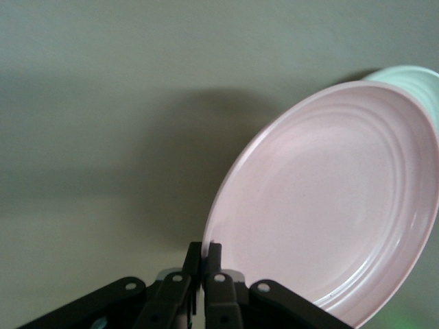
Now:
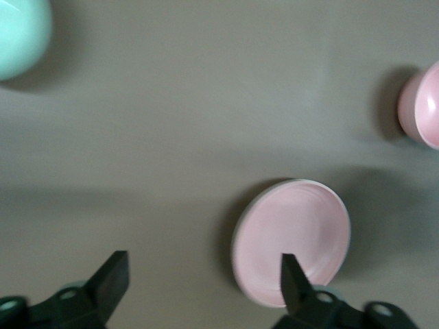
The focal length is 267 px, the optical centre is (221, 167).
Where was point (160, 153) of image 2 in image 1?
[218, 42]
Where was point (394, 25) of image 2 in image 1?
out of view
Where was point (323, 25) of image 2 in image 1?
out of view
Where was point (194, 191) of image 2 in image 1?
[262, 93]
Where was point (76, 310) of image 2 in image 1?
on the gripper
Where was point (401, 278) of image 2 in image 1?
out of view
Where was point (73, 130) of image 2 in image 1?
[105, 13]
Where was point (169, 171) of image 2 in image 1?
[230, 67]
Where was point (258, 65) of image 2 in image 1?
out of view
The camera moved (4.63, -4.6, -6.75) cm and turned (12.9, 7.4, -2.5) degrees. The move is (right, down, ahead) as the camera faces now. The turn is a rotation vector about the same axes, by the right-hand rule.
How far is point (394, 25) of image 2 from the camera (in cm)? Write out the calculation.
Same point in image 1: out of view, so can't triangulate
Depth ≈ 41.4 cm
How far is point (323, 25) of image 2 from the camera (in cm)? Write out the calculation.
Same point in image 1: out of view, so can't triangulate
Depth ≈ 38.2 cm
